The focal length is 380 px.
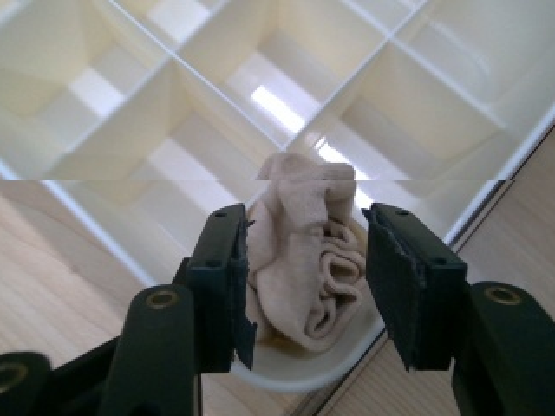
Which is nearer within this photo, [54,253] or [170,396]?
[170,396]

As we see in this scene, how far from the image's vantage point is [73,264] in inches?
6.94

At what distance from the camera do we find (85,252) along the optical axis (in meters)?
0.178

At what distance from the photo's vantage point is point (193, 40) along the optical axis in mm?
150

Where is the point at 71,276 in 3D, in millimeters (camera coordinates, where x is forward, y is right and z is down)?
(175, -96, 32)

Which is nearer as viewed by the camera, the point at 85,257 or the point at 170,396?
the point at 170,396

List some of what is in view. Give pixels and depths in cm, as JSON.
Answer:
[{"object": "crumpled beige cloth", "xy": [302, 252], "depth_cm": 11.3}]

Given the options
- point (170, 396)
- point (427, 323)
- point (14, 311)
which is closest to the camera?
point (170, 396)

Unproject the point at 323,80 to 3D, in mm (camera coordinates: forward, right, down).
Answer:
(193, 24, -65)

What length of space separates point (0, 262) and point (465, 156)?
0.717 feet

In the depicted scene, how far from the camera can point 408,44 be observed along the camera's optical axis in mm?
201

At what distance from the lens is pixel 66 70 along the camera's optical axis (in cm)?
18.3

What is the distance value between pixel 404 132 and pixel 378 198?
0.036 m

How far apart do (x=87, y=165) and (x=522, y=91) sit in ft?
0.614

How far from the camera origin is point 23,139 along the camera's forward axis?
0.495 feet

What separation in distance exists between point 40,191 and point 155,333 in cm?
15.9

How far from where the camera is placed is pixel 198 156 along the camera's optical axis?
0.606 ft

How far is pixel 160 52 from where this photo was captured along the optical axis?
157 mm
